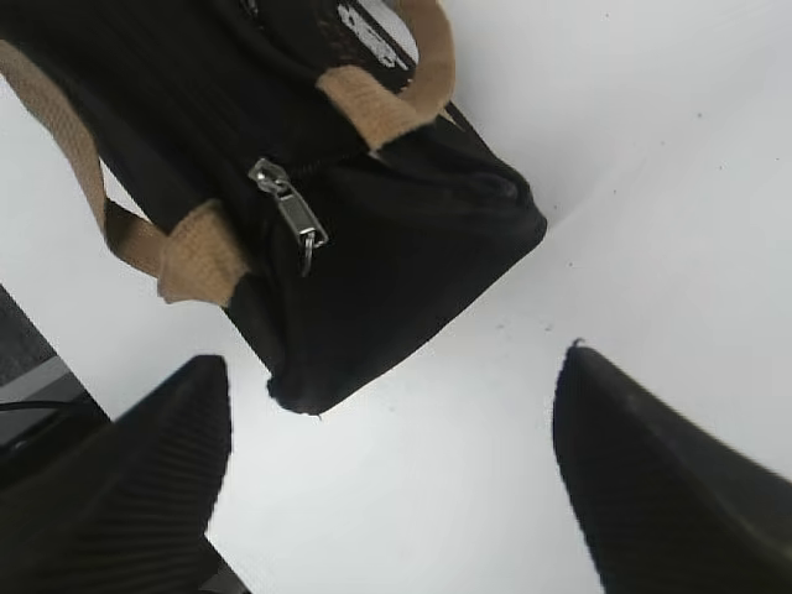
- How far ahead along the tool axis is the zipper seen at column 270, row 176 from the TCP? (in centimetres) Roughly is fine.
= 12
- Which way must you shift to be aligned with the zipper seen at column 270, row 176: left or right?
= left
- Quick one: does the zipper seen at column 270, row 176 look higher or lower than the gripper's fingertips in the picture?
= higher
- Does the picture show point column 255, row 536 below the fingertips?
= yes
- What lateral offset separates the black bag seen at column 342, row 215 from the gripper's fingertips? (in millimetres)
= left 17
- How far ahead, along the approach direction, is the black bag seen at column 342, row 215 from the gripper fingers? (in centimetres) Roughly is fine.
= 11
